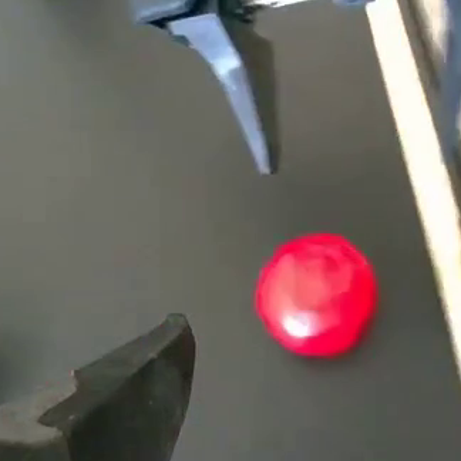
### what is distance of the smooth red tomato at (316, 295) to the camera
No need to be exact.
~23 centimetres

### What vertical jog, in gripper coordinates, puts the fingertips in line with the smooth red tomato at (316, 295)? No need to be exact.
4 centimetres down

